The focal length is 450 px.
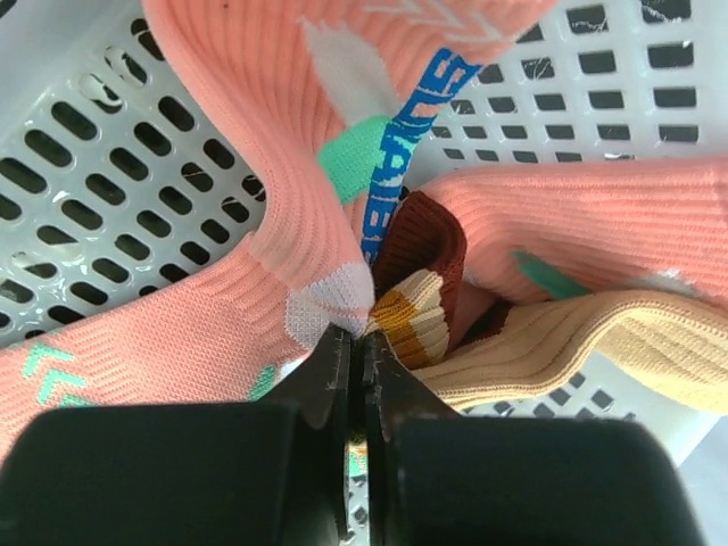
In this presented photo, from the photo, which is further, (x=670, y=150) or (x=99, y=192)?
(x=99, y=192)

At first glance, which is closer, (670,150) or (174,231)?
(670,150)

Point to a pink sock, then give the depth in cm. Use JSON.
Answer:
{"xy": [284, 193], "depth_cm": 11.7}

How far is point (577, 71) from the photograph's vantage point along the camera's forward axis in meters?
0.098

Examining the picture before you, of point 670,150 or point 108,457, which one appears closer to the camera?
point 108,457

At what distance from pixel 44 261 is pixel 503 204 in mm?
138

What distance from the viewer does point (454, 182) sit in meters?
0.149

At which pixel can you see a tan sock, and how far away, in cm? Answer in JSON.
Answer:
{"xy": [415, 320], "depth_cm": 13.9}

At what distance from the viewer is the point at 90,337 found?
0.432 ft

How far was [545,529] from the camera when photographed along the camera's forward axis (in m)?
0.030

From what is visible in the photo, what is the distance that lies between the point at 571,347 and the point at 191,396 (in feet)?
0.405

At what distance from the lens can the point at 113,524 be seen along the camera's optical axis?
0.093 ft

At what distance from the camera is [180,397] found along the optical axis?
0.139 metres

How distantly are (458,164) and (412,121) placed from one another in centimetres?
3.1

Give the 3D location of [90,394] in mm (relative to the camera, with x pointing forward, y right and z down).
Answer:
(133, -83, 35)

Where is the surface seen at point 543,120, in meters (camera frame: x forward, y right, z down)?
(0.115, 0.046, -0.041)

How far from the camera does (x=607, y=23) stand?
0.086 m

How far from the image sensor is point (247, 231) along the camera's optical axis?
146mm
